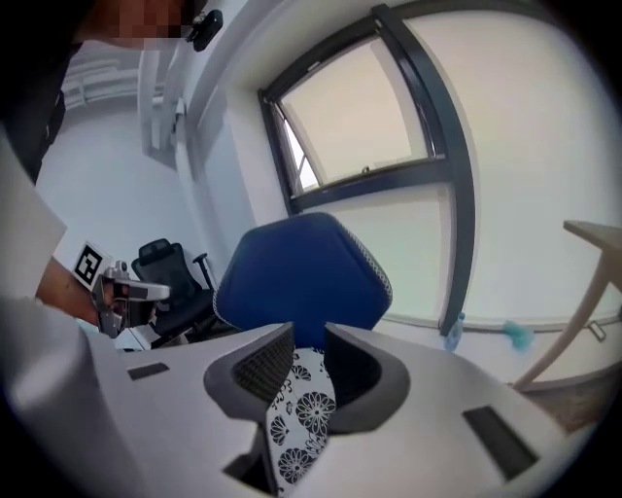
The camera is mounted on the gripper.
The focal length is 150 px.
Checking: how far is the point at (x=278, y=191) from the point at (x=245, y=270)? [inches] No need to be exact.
27 in
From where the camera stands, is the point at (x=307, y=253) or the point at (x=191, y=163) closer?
The point at (x=307, y=253)
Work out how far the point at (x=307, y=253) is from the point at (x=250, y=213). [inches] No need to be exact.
24 in
